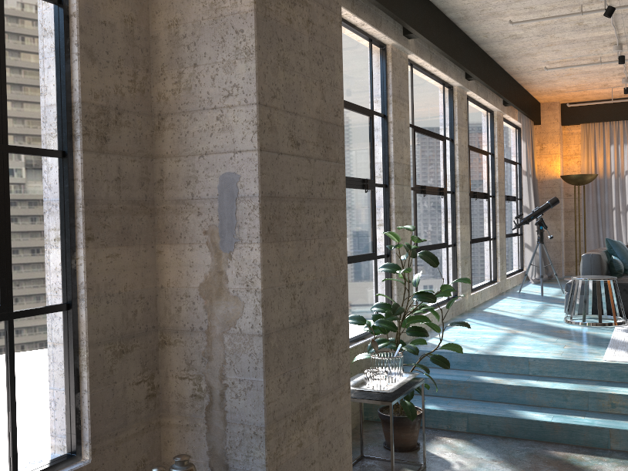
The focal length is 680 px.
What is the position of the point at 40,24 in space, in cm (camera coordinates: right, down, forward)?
(-108, -84, 270)

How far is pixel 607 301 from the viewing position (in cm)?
762

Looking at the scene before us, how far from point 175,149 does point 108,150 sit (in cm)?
33

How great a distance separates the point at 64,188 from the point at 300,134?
1.11 meters

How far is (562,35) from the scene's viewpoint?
7.89 metres

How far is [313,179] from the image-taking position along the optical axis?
134 inches

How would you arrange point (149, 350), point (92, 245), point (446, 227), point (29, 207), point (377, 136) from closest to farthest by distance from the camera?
point (29, 207), point (92, 245), point (149, 350), point (377, 136), point (446, 227)

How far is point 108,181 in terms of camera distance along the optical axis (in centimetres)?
292

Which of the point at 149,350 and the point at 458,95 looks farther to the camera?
the point at 458,95

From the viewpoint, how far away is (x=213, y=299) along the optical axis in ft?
10.0

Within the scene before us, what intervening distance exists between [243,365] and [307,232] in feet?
2.39

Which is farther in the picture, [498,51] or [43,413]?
[498,51]

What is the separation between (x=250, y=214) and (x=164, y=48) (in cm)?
90

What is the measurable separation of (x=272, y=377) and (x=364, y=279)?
2.73m

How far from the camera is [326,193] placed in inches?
139

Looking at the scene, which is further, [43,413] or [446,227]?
[446,227]

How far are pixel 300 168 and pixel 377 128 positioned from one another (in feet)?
9.21

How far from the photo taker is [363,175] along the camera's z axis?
5.66m

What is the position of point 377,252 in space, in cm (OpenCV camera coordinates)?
(55, 15, 591)

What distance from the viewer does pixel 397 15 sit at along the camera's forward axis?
561 centimetres

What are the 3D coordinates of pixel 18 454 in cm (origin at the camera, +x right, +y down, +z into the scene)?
(-112, 83, 259)

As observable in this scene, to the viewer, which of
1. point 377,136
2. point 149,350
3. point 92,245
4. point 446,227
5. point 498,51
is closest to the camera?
point 92,245

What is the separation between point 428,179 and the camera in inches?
286
